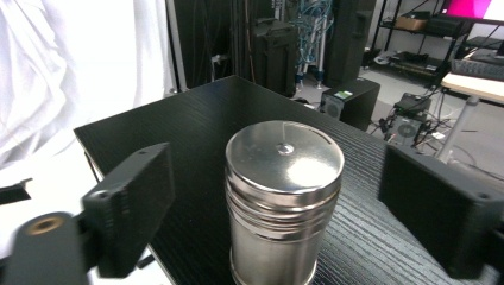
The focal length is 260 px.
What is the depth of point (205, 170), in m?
0.197
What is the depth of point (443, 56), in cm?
246.7
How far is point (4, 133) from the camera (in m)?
1.345
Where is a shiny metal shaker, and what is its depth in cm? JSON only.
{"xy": [282, 196], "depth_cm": 7.5}
